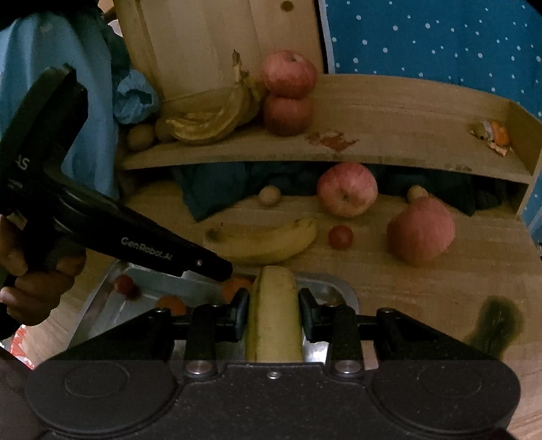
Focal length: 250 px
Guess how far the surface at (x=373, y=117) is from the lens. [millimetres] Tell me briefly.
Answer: Roughly 313 mm.
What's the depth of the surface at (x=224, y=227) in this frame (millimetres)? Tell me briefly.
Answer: 318 mm, roughly.
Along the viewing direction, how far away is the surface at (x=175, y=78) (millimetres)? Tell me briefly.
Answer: Looks like 366 mm.
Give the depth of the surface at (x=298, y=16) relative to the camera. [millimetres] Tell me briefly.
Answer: Around 247 mm.
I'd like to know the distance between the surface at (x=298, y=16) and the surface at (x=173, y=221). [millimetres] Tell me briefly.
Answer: Around 344 mm.
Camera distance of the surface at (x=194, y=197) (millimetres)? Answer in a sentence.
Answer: The surface at (x=194, y=197) sits about 338 mm away.
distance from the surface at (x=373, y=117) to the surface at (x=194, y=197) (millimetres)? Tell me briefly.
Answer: 277 mm
